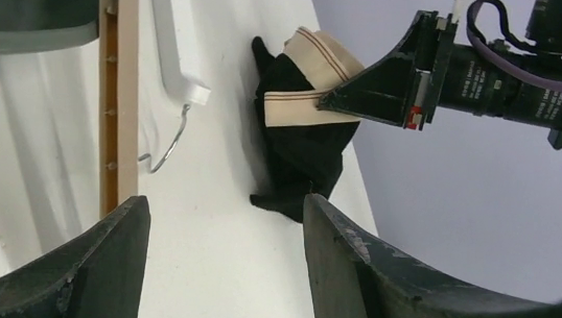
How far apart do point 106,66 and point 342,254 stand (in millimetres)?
172

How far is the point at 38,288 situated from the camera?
0.235 ft

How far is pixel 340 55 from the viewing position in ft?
1.459

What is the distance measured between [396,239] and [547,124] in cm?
49.4

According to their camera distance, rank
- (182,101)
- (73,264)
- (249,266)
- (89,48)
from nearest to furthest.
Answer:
1. (73,264)
2. (89,48)
3. (182,101)
4. (249,266)

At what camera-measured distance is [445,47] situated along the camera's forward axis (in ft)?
1.229

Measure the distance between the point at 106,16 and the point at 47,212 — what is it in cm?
11.2

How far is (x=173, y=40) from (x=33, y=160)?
16.3cm

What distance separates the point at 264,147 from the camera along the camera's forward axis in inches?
19.38

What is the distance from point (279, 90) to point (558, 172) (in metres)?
0.495

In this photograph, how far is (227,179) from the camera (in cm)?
41.1

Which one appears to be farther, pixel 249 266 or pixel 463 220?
pixel 463 220

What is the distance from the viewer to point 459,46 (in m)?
0.384

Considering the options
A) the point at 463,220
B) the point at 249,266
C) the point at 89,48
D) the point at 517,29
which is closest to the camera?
the point at 89,48

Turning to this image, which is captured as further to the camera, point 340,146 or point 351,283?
point 340,146

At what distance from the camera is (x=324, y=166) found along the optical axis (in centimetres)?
47.7

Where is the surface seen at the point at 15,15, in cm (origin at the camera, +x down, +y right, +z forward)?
(-8.3, -15.3, 24.2)

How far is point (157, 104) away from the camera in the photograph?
0.345m

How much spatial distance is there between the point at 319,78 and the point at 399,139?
416mm

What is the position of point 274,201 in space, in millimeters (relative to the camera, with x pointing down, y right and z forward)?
(42, -8, 443)

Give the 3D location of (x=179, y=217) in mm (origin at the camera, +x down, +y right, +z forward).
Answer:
(45, -78, 338)

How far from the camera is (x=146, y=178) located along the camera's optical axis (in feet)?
1.036

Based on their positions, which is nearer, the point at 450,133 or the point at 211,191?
the point at 211,191
